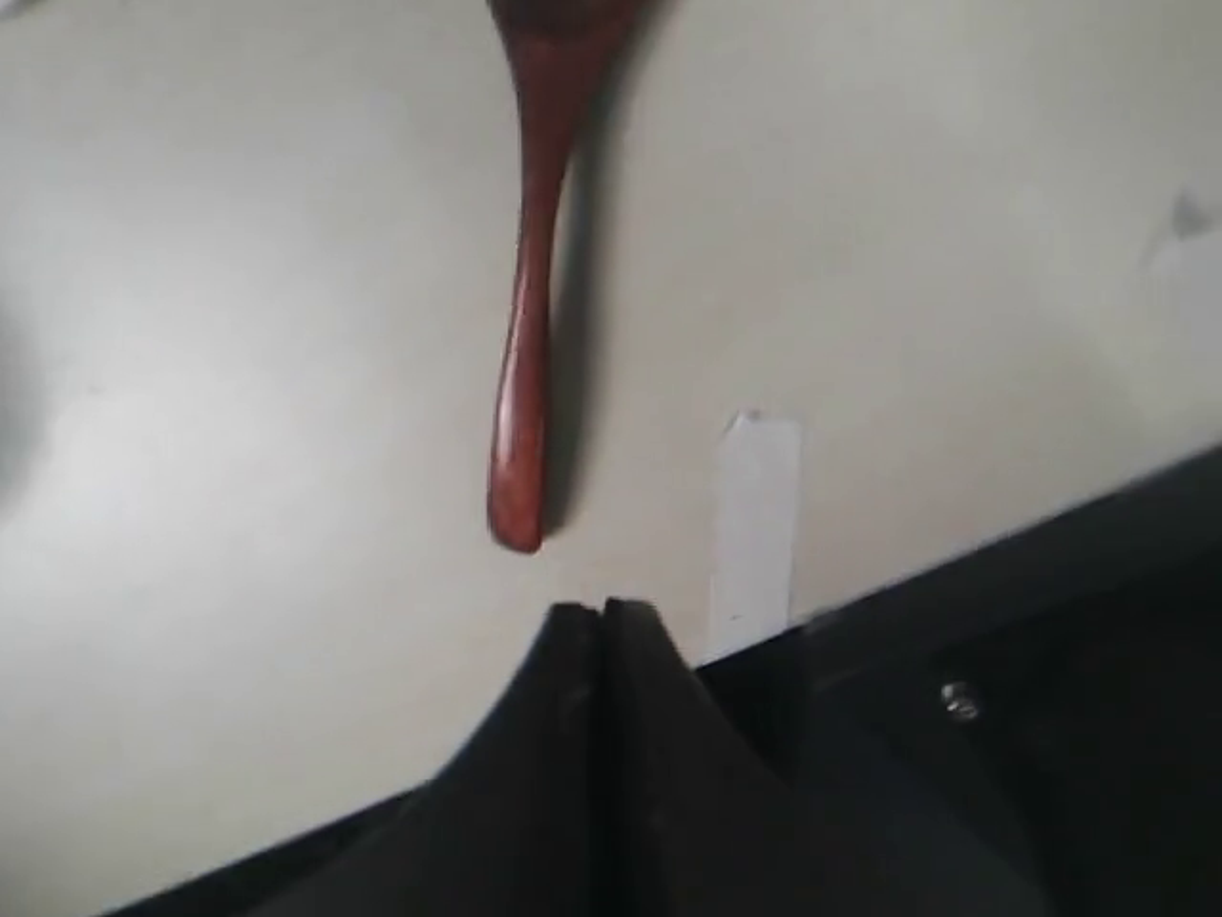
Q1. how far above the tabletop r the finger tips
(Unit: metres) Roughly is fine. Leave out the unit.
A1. 0.11

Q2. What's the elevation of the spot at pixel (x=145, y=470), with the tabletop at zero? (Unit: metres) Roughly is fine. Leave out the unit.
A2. 0.00

